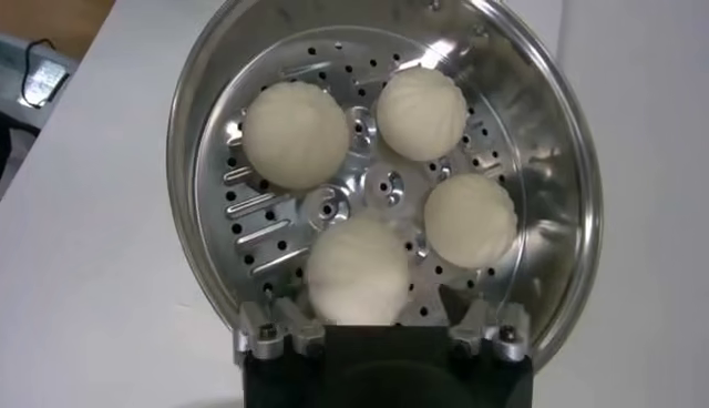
**Question:** How far does the camera sit from pixel column 585, row 264? [meters]
**Answer:** The camera sees pixel column 585, row 264 at a depth of 0.265 m.

**Question:** Find the depth of pixel column 249, row 159. [meters]
**Answer:** The depth of pixel column 249, row 159 is 0.257 m.

**Question:** When you look at this photo, can you tell me which of the two, pixel column 177, row 360 or pixel column 552, row 387, is positioned farther away from the camera that took it?
**Answer:** When pixel column 177, row 360 and pixel column 552, row 387 are compared by camera distance, the farther is pixel column 552, row 387.

